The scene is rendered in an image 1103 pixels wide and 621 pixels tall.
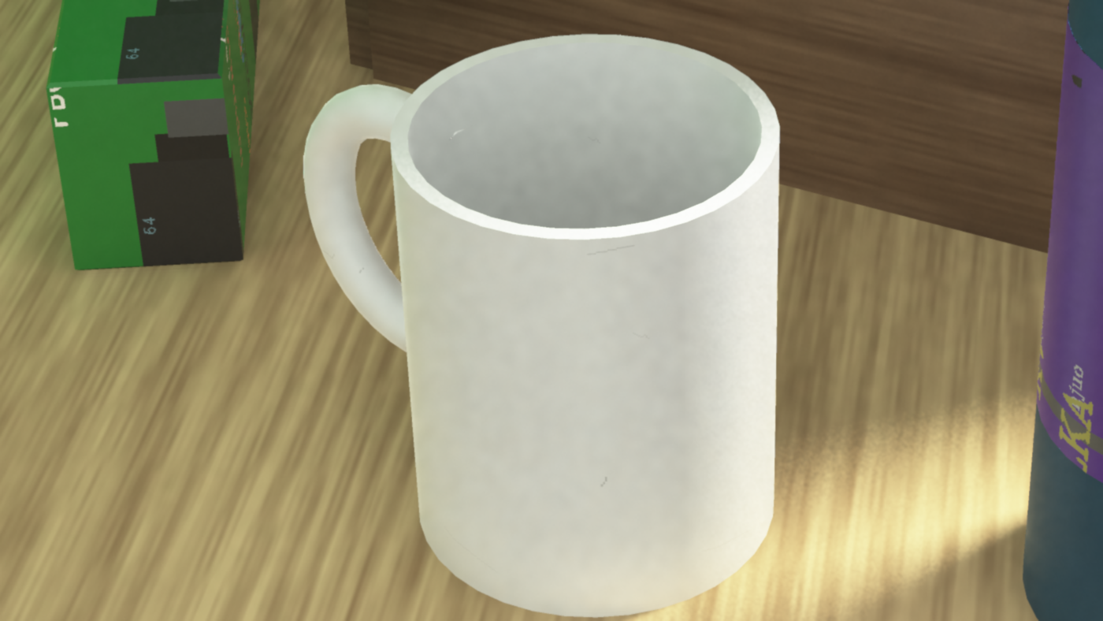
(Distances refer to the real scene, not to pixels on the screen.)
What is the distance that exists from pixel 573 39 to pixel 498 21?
0.125 metres

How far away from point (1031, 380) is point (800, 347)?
0.153 feet

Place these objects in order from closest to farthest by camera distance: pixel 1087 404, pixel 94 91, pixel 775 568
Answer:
1. pixel 1087 404
2. pixel 775 568
3. pixel 94 91

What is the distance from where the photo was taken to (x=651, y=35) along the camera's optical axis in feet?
2.015

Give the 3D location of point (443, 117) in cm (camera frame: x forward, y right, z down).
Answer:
(50.3, -1.9, -3.4)

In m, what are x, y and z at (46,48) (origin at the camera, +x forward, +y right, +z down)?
(0.678, -0.122, -0.063)

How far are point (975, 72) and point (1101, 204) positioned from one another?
141 mm

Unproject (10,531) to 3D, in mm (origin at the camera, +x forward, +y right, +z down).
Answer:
(529, -101, 41)

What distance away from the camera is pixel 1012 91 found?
57.6 centimetres

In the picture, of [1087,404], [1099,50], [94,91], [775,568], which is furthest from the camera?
[94,91]

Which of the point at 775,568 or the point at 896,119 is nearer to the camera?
the point at 775,568

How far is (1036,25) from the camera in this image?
565mm

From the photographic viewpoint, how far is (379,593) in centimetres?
51.1

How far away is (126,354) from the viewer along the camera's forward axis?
1.885ft

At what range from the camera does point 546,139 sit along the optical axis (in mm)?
520

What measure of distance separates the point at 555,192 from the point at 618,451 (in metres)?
0.065

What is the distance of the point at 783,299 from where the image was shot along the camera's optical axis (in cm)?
58.3

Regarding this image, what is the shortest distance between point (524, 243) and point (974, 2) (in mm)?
151

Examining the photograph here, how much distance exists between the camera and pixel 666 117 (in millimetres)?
514

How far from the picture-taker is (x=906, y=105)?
1.938ft

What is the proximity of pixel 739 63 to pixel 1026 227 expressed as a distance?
0.071 metres

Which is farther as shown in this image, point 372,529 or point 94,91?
point 94,91
